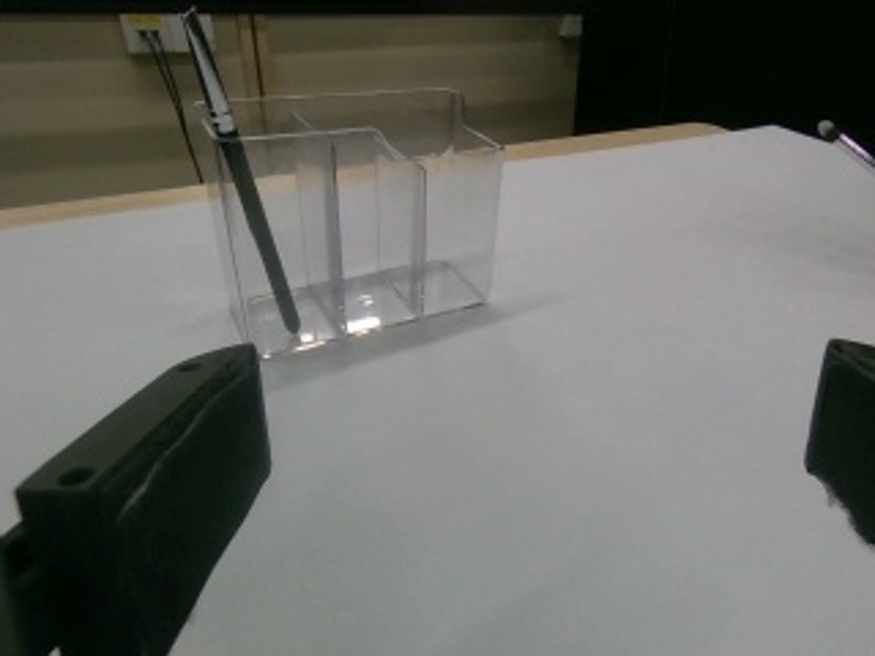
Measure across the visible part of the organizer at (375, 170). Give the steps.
Real span ≈ 12.6 cm
Edge pixels: (219, 235), (497, 188)
Span in pixels = √((497 − 219)² + (235 − 188)²) = 282 px
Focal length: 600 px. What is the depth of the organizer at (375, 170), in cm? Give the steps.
Depth = focal length × real span ÷ span in pixels = 600 × 12.6 ÷ 282 = 26.8 cm
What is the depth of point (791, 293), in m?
0.361
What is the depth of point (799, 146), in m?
0.638
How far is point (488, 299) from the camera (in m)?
0.324
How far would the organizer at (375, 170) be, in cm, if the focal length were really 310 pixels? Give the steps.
Depth = focal length × real span ÷ span in pixels = 310 × 12.6 ÷ 282 = 13.9 cm
